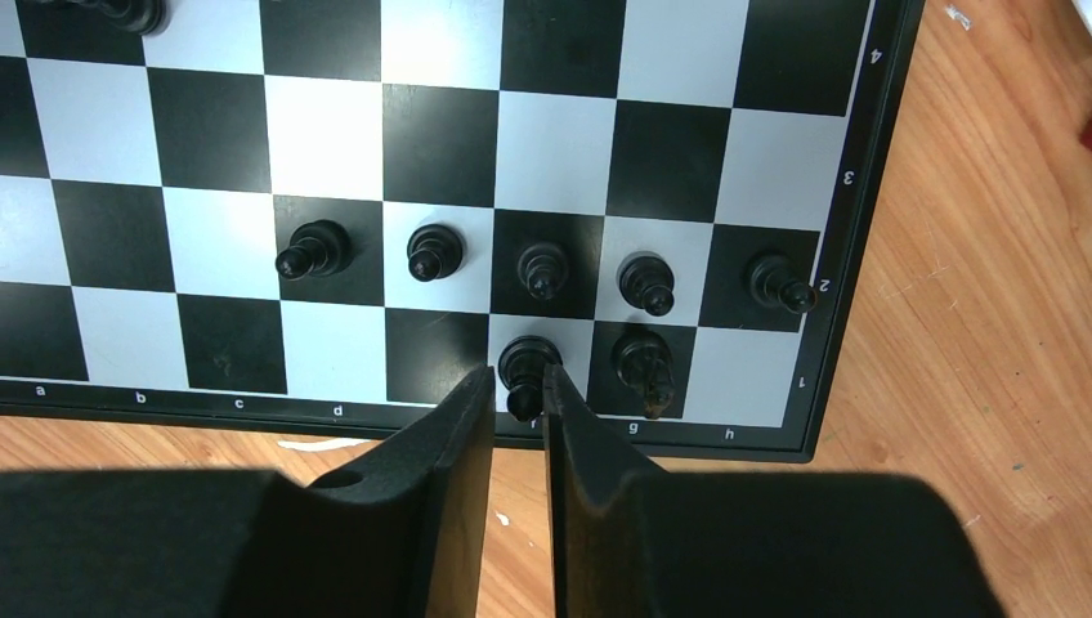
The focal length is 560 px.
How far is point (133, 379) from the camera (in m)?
0.173
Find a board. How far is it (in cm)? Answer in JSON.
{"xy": [612, 128], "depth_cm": 15.0}
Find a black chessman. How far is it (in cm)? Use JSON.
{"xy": [316, 256], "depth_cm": 15.0}
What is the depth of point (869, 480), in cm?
3.3
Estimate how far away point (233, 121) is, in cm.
15.0
